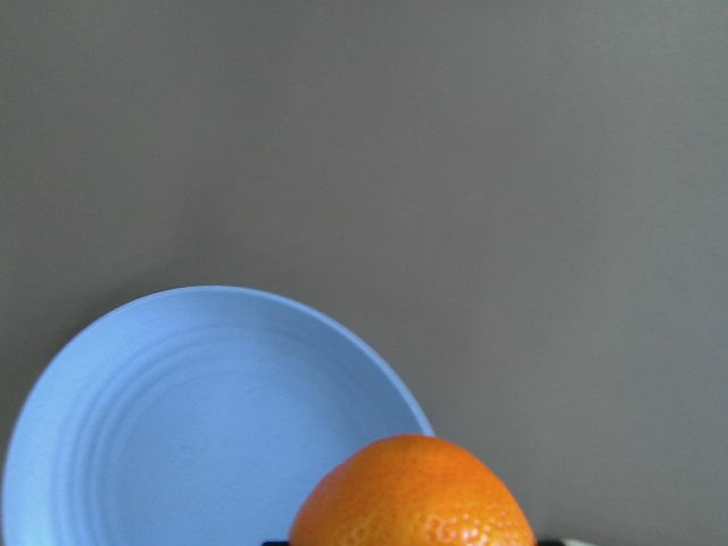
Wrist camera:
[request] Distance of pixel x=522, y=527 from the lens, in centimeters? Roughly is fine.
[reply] Pixel x=522, y=527 sits about 14 centimeters away.
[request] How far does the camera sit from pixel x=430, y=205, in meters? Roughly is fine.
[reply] The depth is 0.27 meters.
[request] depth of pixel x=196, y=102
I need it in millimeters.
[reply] Somewhere near 287 millimeters.
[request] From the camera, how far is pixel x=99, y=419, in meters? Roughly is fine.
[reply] Approximately 0.28 meters.
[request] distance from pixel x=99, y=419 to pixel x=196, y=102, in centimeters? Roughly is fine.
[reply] My estimate is 18 centimeters.
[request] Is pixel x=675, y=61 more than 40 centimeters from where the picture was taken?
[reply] no
